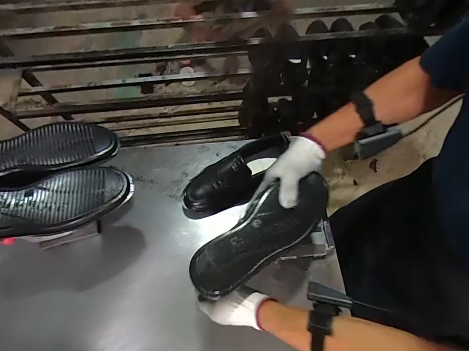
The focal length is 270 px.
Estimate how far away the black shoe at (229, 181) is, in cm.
65.1
